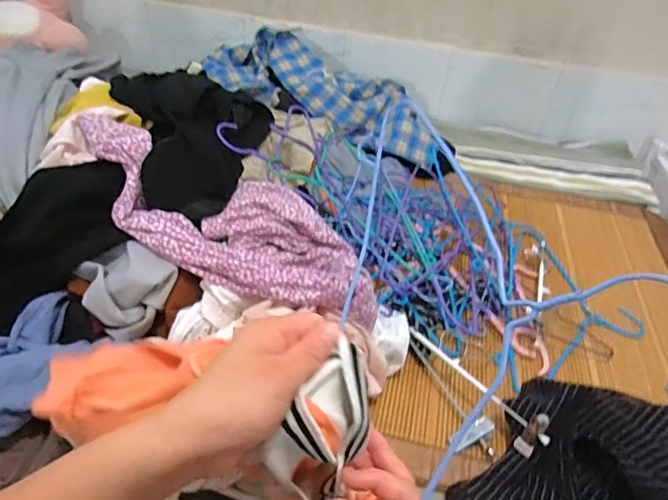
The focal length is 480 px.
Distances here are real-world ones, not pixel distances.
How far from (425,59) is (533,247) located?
724mm

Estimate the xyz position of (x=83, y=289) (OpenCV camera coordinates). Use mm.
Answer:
(-322, 51, 612)

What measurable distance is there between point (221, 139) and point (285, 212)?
0.16m

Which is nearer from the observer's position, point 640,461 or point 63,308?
point 640,461

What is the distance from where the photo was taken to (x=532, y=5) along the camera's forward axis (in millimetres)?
1263

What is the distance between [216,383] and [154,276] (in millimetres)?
379

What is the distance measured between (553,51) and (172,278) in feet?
4.06

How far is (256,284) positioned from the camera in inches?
23.35

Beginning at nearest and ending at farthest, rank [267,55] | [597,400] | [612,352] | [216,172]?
[597,400]
[216,172]
[612,352]
[267,55]

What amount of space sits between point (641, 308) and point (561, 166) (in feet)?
1.78

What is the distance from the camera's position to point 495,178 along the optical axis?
3.928 ft

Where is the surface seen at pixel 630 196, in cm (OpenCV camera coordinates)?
(73.7, -13.3, 118.6)

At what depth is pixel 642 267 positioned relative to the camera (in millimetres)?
986

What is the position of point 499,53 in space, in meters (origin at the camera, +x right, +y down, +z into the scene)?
(0.466, -0.554, 1.341)

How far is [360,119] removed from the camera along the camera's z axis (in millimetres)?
1111

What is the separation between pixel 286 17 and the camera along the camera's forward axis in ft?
4.50

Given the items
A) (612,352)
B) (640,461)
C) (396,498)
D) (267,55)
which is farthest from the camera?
(267,55)

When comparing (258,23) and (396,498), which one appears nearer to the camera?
(396,498)

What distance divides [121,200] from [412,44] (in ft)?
3.39

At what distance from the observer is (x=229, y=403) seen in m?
0.25

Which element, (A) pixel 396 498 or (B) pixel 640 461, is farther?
(B) pixel 640 461

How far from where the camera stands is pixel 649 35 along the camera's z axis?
1292 mm

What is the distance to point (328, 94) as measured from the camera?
1.17 m
